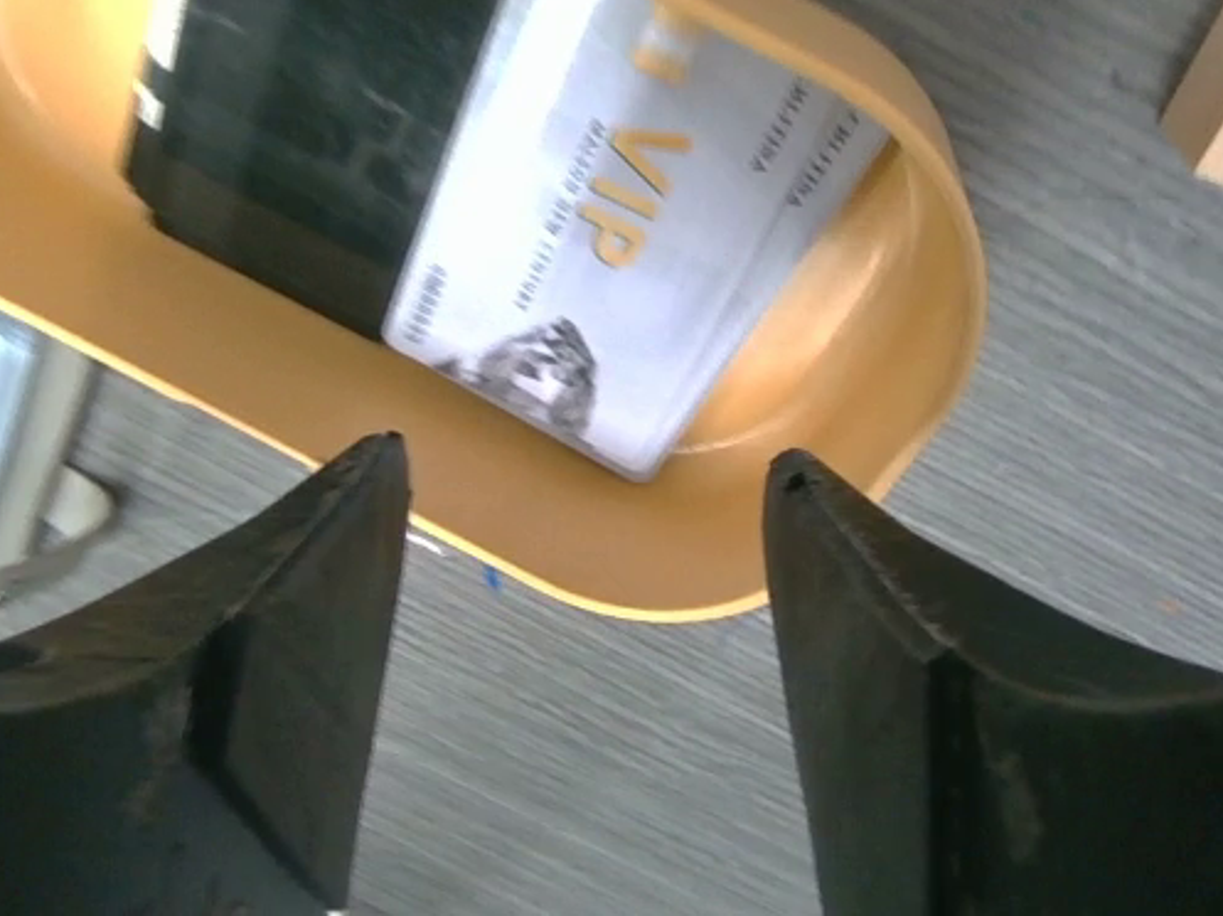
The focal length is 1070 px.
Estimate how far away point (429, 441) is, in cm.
19.5
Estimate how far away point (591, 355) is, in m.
0.193
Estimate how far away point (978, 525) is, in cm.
20.9
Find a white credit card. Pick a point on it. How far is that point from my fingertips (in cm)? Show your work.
Where the fingertips would meet: pixel (580, 468), depth ≈ 14.9 cm
White credit card: pixel (655, 163), depth ≈ 17.4 cm
Forward = object depth - fingertip depth = 17.4 - 14.9 = 2.5 cm
Right of the fingertips ≈ 1.2 cm
Down from the fingertips ≈ -4.7 cm
Total distance = √(forward² + right² + down²) = √(2.5² + 1.2² + (-4.7)²) = 5.5 cm
